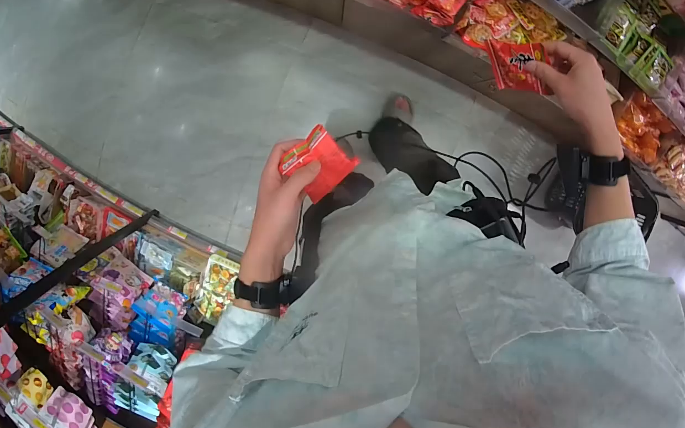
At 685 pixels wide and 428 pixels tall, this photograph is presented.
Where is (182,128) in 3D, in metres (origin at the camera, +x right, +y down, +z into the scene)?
(-0.729, -0.363, 1.375)

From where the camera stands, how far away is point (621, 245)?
0.984ft

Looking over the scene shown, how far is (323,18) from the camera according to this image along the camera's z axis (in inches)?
47.74

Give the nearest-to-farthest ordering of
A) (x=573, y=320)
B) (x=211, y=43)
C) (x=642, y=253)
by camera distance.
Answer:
1. (x=573, y=320)
2. (x=642, y=253)
3. (x=211, y=43)

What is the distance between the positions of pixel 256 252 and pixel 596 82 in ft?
1.552

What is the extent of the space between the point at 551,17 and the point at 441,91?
0.720 metres

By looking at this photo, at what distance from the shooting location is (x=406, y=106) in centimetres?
127.0

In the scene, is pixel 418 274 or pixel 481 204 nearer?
pixel 418 274

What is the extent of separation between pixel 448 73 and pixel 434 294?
1.273m

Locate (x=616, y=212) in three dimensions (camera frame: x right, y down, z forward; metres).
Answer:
(0.328, 0.008, 0.313)

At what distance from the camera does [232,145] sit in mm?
1429

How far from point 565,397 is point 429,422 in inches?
4.14

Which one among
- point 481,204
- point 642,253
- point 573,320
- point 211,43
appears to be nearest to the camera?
point 573,320

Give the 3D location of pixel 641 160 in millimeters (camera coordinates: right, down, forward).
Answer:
(1008, -155, 812)

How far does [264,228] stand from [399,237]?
164mm

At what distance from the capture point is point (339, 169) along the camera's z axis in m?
0.429

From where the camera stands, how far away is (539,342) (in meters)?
0.237

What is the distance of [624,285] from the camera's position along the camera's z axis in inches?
10.81

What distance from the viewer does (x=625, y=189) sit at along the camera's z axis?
30.7 cm

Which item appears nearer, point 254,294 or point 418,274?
point 418,274

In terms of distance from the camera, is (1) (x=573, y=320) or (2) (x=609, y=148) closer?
(1) (x=573, y=320)

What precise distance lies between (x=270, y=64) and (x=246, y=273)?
1.144 metres

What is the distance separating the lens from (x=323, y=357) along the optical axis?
0.898 feet
